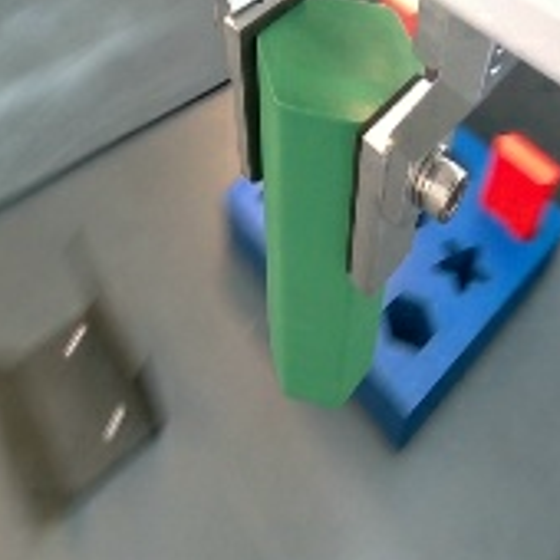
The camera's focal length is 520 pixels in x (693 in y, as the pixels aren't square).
What distance separates the board at (452, 304) from the camera? Reply in plain English.
Answer: The depth is 416 mm.
How far back from the lens is pixel (492, 515)? Reply in plain English.
Answer: 382 mm from the camera.
Work out which of pixel (110, 271) and pixel (387, 84) is closer to the camera. Reply in plain English.
Answer: The closer one is pixel (387, 84).
Distance from pixel (209, 364) to the board at (452, 304)? Reply in plain English.
Answer: Estimated: 210 mm.
Which is farther away in this picture, pixel (354, 238) or pixel (209, 364)? Reply in plain English.
Answer: Looks like pixel (209, 364).
Would pixel (60, 420) be more than 600 mm from the camera in this shot? (yes/no)
Answer: No
Tell me how far it is between pixel (110, 271) and pixel (387, 84). Reply in plain English.
Answer: Best guess: 432 mm.
how far between pixel (354, 238) and pixel (492, 515)
Reply in plain English.
Answer: It comes to 324 mm.
